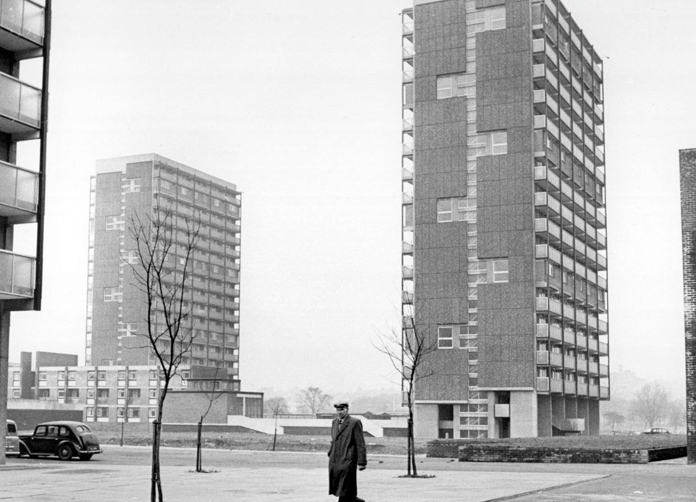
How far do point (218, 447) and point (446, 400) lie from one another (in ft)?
82.6

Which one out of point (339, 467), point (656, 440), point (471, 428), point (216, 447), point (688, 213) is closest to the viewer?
point (339, 467)

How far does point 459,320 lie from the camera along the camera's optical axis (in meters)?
78.9

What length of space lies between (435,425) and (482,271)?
12730 mm

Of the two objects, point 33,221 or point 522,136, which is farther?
point 522,136

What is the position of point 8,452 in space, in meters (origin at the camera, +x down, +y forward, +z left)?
(8.22, 39.98, 13.82)

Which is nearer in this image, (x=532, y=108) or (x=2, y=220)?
(x=2, y=220)

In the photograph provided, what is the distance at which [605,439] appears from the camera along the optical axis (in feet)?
146

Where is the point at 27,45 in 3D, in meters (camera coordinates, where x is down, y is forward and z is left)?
(-6.92, 33.23, 10.78)

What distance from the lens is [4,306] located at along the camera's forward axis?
3172cm

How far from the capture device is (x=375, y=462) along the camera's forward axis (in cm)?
3702

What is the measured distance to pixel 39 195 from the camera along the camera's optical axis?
3236 centimetres

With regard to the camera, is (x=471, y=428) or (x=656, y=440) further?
(x=471, y=428)

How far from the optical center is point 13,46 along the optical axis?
109 ft

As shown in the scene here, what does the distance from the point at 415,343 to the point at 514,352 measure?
802 cm

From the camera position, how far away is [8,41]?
32.9 m

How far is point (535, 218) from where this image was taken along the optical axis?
78656 mm

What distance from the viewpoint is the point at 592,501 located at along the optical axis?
17362 mm

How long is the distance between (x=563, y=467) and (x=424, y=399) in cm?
4813

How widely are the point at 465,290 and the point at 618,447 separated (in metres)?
44.2

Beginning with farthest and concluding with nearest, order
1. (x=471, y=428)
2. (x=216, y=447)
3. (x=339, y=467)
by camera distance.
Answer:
(x=471, y=428) > (x=216, y=447) > (x=339, y=467)

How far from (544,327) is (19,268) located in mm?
53236

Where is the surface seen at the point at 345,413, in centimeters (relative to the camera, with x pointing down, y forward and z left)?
(233, 1416, 4)
